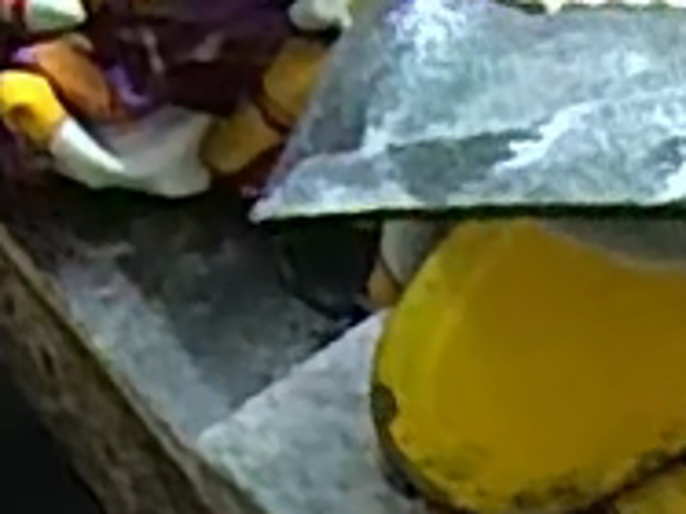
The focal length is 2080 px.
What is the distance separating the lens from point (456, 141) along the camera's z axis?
0.357 metres

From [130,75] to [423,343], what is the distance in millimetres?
111

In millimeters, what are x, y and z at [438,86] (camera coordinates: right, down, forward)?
(17, -30, 370)

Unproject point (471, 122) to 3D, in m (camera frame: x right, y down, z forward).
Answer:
(0.022, -0.023, 0.360)

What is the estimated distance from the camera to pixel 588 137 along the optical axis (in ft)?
1.139

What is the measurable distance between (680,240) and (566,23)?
55mm

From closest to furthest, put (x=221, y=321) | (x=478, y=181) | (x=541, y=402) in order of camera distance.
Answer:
(x=478, y=181) < (x=541, y=402) < (x=221, y=321)

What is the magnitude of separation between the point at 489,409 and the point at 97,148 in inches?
5.05

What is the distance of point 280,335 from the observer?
0.443 meters

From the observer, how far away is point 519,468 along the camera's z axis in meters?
0.381

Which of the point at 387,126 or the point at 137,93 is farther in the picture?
the point at 137,93

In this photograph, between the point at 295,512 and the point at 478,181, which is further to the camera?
the point at 295,512

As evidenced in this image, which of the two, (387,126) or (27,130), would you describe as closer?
(387,126)

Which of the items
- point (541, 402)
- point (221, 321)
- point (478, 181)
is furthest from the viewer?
point (221, 321)

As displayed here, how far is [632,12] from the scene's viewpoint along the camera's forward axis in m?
0.373

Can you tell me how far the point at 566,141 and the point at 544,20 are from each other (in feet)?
0.124

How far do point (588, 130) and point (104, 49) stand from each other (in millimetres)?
160

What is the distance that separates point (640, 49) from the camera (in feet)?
1.193

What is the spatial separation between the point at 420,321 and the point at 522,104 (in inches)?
2.19

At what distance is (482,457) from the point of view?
15.08 inches

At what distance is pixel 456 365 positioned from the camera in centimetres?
39.1

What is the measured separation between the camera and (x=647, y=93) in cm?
35.3

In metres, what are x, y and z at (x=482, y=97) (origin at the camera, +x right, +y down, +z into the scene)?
(0.024, -0.028, 0.364)
